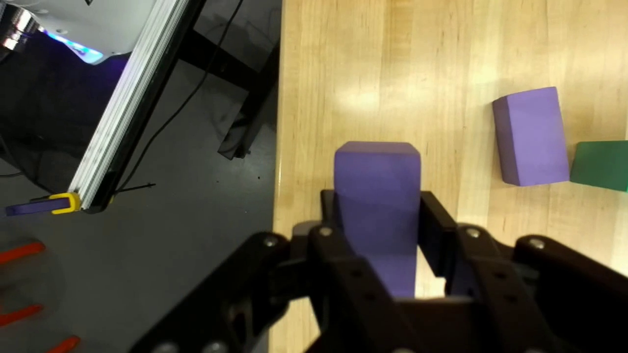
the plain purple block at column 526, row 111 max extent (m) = 0.076
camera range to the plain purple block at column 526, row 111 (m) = 0.291
